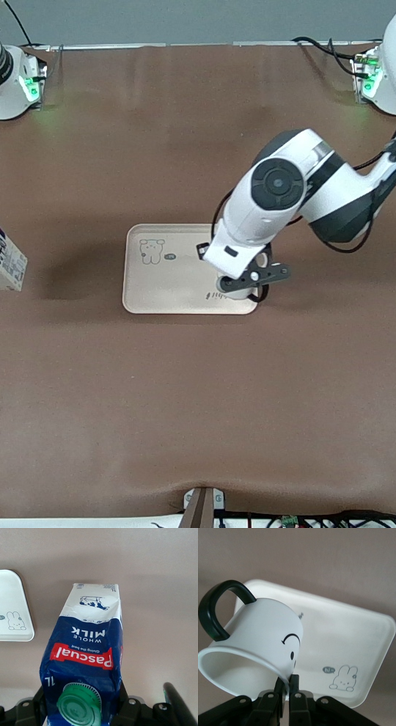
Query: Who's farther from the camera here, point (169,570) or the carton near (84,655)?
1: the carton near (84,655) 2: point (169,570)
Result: 2: point (169,570)
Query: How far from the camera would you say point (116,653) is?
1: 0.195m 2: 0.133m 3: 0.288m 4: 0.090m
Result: 2: 0.133m
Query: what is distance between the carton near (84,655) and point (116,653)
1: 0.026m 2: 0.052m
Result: 1: 0.026m
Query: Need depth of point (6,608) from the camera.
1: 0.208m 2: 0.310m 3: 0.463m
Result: 3: 0.463m
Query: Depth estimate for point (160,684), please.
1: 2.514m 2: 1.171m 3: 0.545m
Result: 3: 0.545m
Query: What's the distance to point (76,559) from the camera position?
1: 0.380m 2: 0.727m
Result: 1: 0.380m
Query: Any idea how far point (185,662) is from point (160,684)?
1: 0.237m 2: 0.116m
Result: 2: 0.116m
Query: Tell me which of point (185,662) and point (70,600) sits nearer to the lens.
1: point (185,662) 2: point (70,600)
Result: 2: point (70,600)
